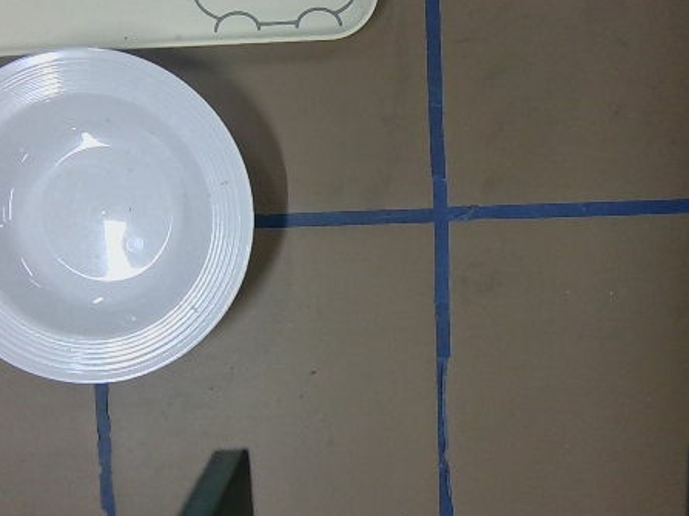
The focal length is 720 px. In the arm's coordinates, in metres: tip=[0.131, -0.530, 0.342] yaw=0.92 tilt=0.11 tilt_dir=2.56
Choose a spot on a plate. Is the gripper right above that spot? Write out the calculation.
Plate: at (88, 210)
Where the gripper would land: (435, 286)
Offset right in the image ≈ -0.241 m
Offset up in the image ≈ 0.060 m
Image right, in the arm's axes = (cos(yaw), sin(yaw)) = (cos(0.92), sin(0.92)) = (0.606, 0.796)
Image up, in the arm's axes = (-sin(yaw), cos(yaw)) = (-0.796, 0.606)
Move = offset right · image right + offset up · image up = -0.241 · (0.606, 0.796) + 0.060 · (-0.796, 0.606) = (-0.194, -0.155) m
Goal = tip + move = (0.131, -0.530) + (-0.194, -0.155) = (-0.063, -0.685) m
Length of the move = √((-0.194)² + (-0.155)²) = 0.248 m
Lined up (within 0.02 m)? 0.248 ≥ 0.02, so no
